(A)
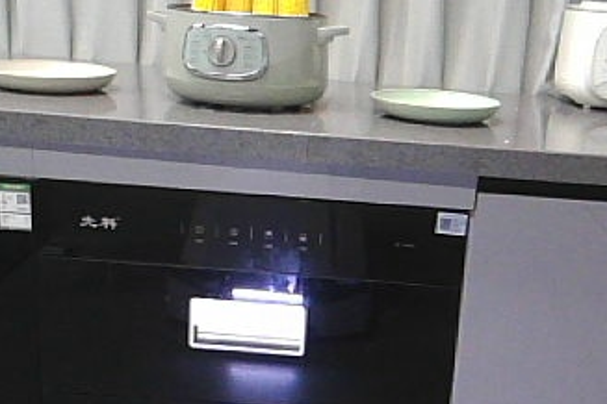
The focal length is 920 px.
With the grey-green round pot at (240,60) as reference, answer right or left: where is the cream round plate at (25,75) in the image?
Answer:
left
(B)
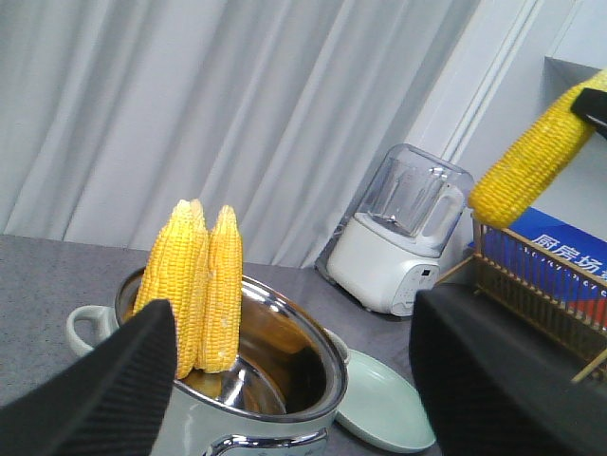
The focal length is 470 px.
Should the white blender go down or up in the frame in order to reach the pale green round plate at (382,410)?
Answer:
down
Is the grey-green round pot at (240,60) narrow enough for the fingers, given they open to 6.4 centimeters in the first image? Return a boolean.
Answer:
false
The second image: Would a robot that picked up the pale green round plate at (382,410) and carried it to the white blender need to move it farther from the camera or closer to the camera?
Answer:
farther
